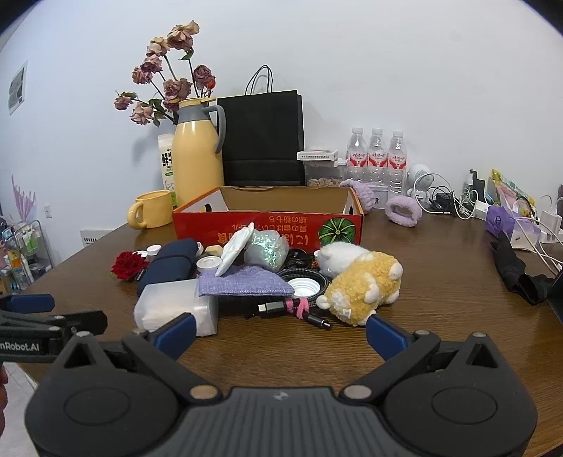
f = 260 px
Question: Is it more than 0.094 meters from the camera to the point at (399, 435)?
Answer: Nope

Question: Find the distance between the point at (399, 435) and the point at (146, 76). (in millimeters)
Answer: 901 millimeters

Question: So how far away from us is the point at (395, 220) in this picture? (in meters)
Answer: 0.556 meters

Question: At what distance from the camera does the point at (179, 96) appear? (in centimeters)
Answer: 58.5 centimeters

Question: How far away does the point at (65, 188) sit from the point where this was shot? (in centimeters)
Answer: 104.8 centimeters

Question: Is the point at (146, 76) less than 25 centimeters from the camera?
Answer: Nope

